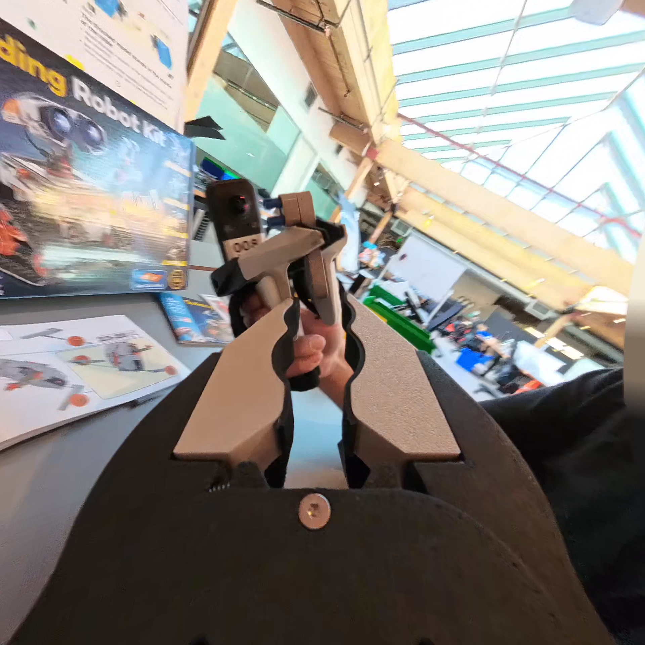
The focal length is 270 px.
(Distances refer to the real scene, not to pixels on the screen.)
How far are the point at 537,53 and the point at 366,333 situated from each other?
6.60 meters

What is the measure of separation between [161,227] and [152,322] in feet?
0.43

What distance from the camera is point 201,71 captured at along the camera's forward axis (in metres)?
2.52

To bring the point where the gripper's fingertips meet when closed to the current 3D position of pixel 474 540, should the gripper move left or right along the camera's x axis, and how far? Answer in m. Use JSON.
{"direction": "right", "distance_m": 0.027}

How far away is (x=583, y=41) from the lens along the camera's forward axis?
373.0 centimetres

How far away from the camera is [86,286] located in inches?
11.96

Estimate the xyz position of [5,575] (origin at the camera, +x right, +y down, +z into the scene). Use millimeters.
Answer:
(-159, 127, 136)

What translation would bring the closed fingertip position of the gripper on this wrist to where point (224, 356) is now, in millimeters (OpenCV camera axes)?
(-33, 26, -60)

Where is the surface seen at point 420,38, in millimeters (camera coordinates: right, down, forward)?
(1625, -4714, 4491)

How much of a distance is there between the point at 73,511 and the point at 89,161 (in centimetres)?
32.0

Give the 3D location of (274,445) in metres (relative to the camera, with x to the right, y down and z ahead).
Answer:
(-0.013, 0.033, 0.072)

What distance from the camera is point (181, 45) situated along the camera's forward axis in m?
0.41

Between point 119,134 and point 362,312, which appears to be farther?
point 119,134

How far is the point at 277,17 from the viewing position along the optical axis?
13.502ft

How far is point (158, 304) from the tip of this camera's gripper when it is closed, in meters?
0.36

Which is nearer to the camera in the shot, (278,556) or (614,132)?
(278,556)

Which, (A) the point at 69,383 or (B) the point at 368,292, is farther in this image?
(B) the point at 368,292

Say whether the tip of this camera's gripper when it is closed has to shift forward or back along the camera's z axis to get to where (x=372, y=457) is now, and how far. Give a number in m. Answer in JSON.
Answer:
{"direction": "back", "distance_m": 0.083}

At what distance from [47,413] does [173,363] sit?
127mm

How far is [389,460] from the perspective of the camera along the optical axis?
0.07 meters

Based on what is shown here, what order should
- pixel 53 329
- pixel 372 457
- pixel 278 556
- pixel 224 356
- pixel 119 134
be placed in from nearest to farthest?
pixel 278 556, pixel 372 457, pixel 224 356, pixel 53 329, pixel 119 134

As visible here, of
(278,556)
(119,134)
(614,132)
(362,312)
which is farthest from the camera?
(614,132)

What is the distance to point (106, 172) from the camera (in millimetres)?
299

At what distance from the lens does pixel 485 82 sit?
4.89 m

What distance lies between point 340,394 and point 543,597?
24.9 centimetres

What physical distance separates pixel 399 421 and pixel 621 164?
7785 millimetres

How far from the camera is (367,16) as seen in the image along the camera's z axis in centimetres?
374.2
